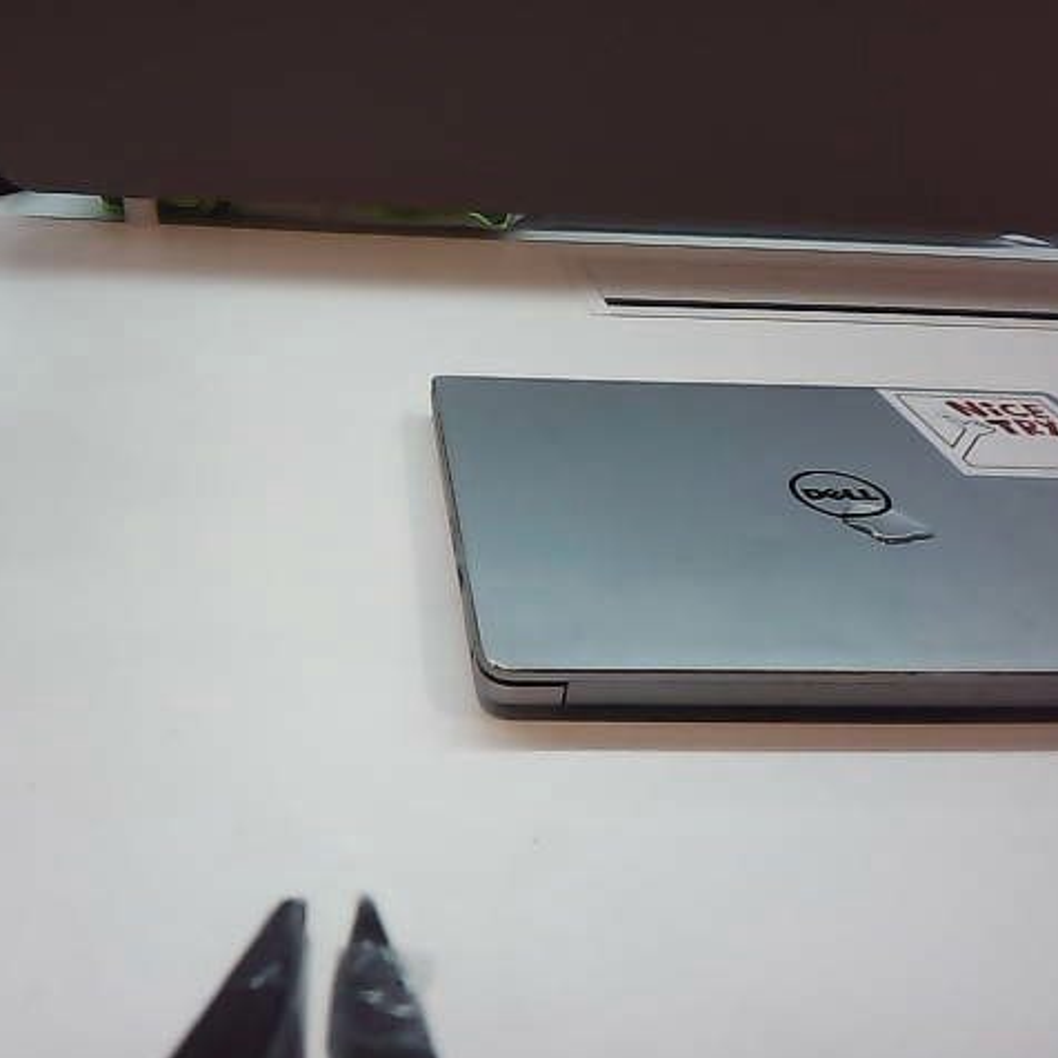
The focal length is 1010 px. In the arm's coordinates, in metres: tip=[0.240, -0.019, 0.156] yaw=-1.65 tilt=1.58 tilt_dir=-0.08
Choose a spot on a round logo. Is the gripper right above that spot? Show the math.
Round logo: pixel (843, 496)
Where the gripper would land: below the picture
Gap right in the picture ~ 0.184 m
Gap up in the picture ~ 0.311 m
Picture right, in the arm's axes = (cos(yaw), sin(yaw)) = (cos(-1.65), sin(-1.65)) = (-0.079, -0.997)
Picture up, in the arm's axes = (-sin(yaw), cos(yaw)) = (0.997, -0.079)
Move = gap right * picture right + gap up * picture up = 0.184 * (-0.079, -0.997) + 0.311 * (0.997, -0.079) = (0.296, -0.208) m
New position = tip + move = (0.240, -0.019) + (0.296, -0.208) = (0.536, -0.227) m
Distance to move = sqrt(0.296**2 + (-0.208)**2) = 0.362 m
Lined up (within 0.02 m)? 0.362 >= 0.02, so no
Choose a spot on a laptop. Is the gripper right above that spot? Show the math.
Laptop: pixel (765, 692)
Where the gripper would land: below the picture
Gap right in the picture ~ 0.121 m
Gap up in the picture ~ 0.195 m
Picture right, in the arm's axes = (cos(yaw), sin(yaw)) = (cos(-1.65), sin(-1.65)) = (-0.079, -0.997)
Picture up, in the arm's axes = (-sin(yaw), cos(yaw)) = (0.997, -0.079)
Move = gap right * picture right + gap up * picture up = 0.121 * (-0.079, -0.997) + 0.195 * (0.997, -0.079) = (0.185, -0.136) m
New position = tip + move = (0.240, -0.019) + (0.185, -0.136) = (0.425, -0.155) m
Distance to move = sqrt(0.185**2 + (-0.136)**2) = 0.230 m
Lined up (within 0.02 m)? 0.230 >= 0.02, so no
